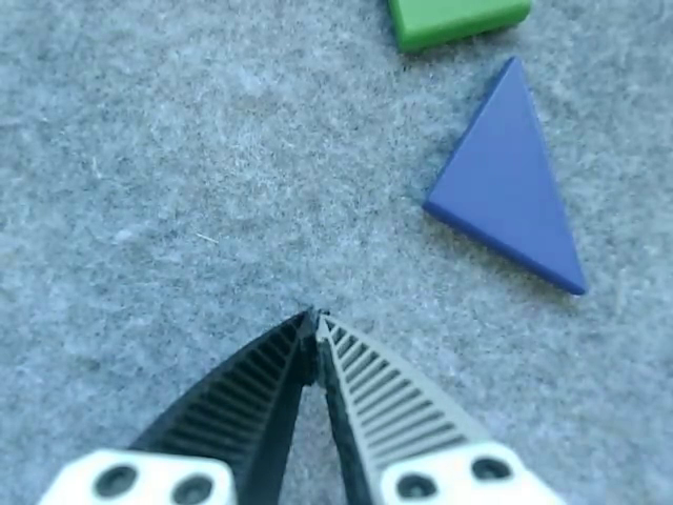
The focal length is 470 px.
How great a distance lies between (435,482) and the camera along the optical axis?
70 millimetres

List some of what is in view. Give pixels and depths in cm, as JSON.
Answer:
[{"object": "dark blue triangle", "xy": [510, 189], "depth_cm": 12.1}, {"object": "carpet", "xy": [159, 158], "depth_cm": 13.6}]

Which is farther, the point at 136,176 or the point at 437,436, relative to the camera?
the point at 136,176

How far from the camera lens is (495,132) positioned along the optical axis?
122mm

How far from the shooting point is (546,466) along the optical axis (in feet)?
0.410

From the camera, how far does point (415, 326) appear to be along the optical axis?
0.129 meters

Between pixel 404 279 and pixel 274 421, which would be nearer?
pixel 274 421

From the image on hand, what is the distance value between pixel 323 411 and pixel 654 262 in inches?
3.82

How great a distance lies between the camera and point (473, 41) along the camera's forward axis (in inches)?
5.25

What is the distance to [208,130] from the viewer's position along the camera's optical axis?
13.6cm

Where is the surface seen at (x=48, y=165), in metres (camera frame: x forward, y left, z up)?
(0.138, 0.084, 0.025)

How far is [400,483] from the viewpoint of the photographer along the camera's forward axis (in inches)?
2.79

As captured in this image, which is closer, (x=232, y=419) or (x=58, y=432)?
(x=232, y=419)

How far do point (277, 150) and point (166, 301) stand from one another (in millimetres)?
52

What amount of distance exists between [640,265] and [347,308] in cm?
7.9

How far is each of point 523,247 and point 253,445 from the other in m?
0.080

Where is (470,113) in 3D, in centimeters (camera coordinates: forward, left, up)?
(13.2, -3.7, 3.9)

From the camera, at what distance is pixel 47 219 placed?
13.7 cm
